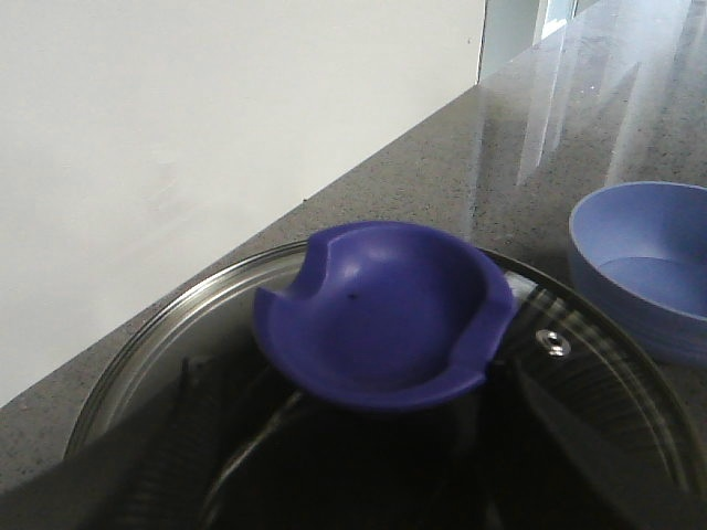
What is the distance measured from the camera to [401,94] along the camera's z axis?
59.1 centimetres

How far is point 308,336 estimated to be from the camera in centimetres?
12.0

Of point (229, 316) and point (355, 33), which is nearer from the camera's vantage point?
point (229, 316)

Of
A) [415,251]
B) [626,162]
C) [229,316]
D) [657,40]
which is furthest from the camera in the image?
[657,40]

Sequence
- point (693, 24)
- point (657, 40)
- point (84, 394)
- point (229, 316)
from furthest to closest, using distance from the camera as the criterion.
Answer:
point (693, 24) → point (657, 40) → point (84, 394) → point (229, 316)

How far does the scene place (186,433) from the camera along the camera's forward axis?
3.57 inches

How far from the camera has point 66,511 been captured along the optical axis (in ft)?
0.201

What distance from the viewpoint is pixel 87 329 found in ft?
1.223

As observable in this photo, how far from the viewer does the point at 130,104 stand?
0.338 m

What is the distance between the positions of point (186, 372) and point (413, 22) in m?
0.536

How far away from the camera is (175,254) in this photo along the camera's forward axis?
408 mm

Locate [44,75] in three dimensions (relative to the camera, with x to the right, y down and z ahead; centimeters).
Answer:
(-16.5, -8.9, 29.3)

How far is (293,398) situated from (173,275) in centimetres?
27.6

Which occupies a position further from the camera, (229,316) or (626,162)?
(626,162)

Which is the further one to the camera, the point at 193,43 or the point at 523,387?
the point at 193,43

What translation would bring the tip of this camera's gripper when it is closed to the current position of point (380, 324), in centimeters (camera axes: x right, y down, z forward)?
(0.7, -1.4, 1.0)

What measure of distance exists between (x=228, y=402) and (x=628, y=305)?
250 mm

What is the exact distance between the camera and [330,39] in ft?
1.543

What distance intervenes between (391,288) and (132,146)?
271 mm

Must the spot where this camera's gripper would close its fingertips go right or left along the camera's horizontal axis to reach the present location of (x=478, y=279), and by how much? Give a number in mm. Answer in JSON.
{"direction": "right", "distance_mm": 30}

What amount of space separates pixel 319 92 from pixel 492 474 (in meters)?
0.417

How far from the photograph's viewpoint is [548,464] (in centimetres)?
8.3

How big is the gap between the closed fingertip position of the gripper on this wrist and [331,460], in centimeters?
6.1

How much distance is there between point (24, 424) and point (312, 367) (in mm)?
295

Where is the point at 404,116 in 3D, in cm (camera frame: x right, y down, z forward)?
(5.7, -14.2, 61.2)

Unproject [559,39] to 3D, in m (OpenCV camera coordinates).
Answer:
(0.322, -0.320, 0.861)

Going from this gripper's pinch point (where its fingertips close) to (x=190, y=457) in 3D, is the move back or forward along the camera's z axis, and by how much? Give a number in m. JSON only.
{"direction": "back", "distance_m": 0.022}
